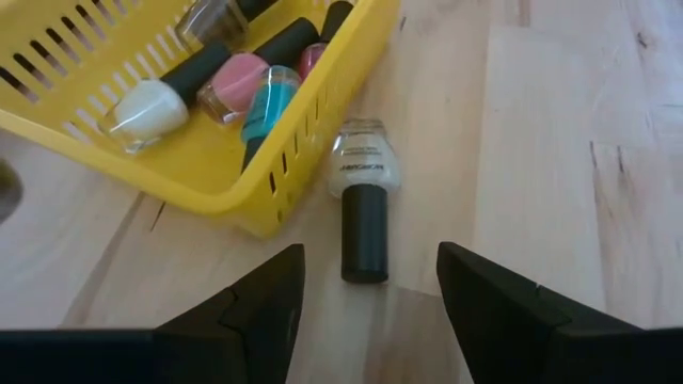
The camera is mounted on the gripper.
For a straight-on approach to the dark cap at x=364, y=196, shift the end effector 3 millimetres left and 13 millimetres up.
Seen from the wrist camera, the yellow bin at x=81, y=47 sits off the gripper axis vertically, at 64 millimetres up.
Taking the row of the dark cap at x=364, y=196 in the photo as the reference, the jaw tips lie below it.
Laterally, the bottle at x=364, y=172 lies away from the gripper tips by 3 millimetres left.
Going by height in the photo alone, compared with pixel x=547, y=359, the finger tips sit higher.
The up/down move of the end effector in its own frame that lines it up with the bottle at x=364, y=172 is 20 millimetres up.
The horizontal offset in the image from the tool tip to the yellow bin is 112 millimetres left.
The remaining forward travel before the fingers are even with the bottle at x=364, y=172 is 25 millimetres.
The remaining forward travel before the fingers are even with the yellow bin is 47 millimetres.
